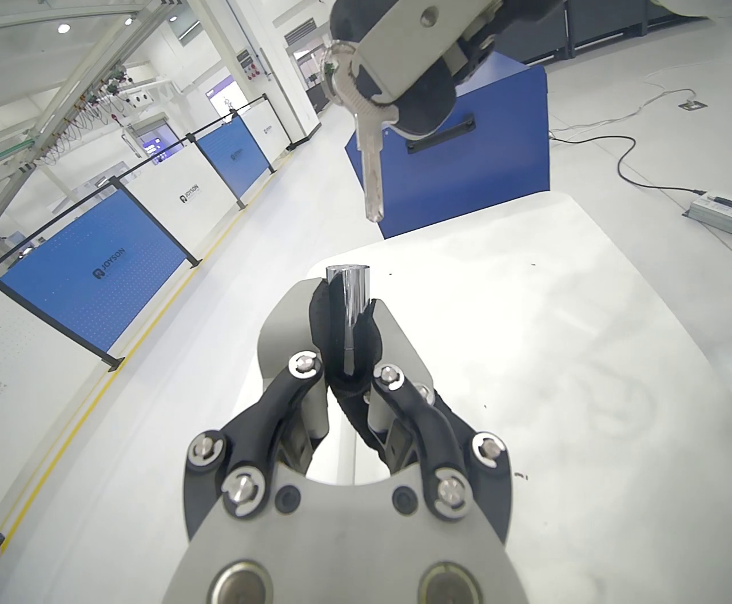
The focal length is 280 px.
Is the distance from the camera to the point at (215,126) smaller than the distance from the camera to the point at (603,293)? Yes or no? No
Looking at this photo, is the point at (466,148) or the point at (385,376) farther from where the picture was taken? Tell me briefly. Probably the point at (466,148).
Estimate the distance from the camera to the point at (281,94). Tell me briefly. Approximately 504.8 cm.
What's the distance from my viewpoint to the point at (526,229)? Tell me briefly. Estimated at 48.9 cm.
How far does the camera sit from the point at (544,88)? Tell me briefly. Looks like 46.7 cm.
